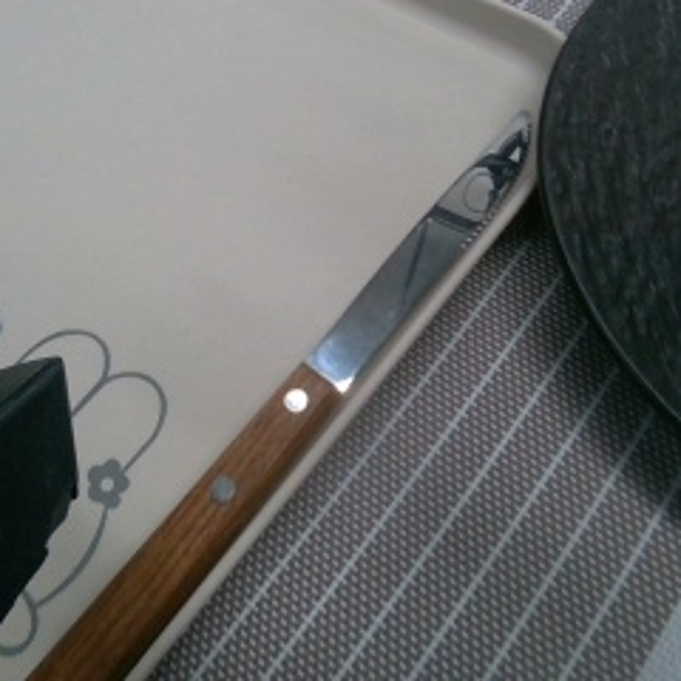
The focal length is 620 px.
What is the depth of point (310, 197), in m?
0.188
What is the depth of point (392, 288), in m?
0.167
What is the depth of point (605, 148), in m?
0.166
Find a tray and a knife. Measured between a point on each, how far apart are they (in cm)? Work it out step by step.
Tray: pixel (114, 185), depth ≈ 19.5 cm
Knife: pixel (123, 622), depth ≈ 13.6 cm
Gap in the image plane ≈ 11.4 cm
Depth gap = 19.5 - 13.6 = 5.9 cm
Straight-line distance = √(gap in the image plane² + depth gap²) = √(11.4² + 5.9²) = 12.8 cm
